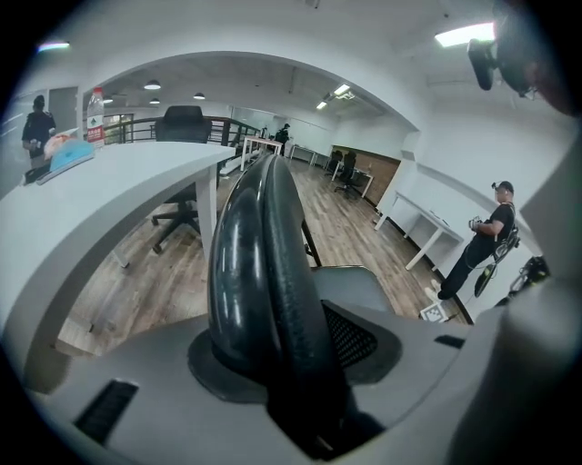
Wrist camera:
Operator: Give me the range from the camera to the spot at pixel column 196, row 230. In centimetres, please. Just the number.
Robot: 99.5
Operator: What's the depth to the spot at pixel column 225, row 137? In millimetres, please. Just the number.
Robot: 2014
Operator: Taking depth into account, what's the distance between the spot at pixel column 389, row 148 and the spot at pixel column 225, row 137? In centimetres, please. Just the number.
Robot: 413.9
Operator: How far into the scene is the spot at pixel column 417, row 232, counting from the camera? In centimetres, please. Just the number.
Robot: 223.5
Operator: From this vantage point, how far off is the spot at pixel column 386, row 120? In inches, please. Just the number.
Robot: 120.2
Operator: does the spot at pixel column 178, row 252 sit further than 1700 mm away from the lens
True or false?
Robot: false
